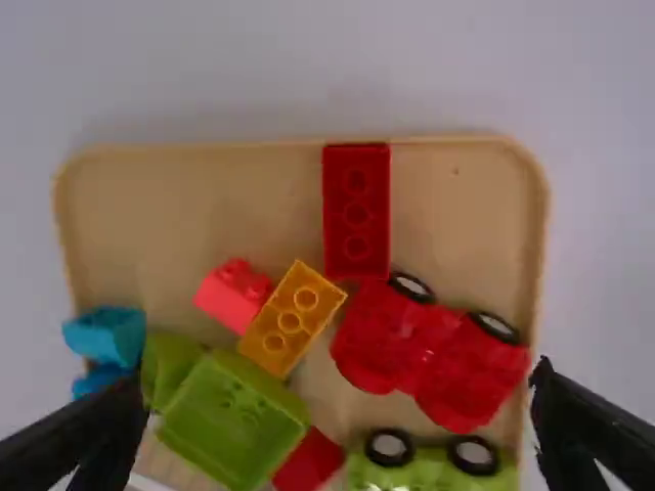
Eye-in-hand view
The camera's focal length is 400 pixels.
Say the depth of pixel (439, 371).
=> approx. 199 millimetres
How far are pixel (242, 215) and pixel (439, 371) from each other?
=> approx. 133 millimetres
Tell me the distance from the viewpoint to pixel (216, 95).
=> approx. 211 millimetres
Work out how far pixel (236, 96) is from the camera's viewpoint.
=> approx. 210 millimetres
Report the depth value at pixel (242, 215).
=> approx. 221 millimetres
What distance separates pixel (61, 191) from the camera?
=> approx. 231 millimetres
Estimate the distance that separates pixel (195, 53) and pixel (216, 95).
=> approx. 23 millimetres
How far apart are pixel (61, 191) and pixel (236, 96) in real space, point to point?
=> approx. 120 millimetres
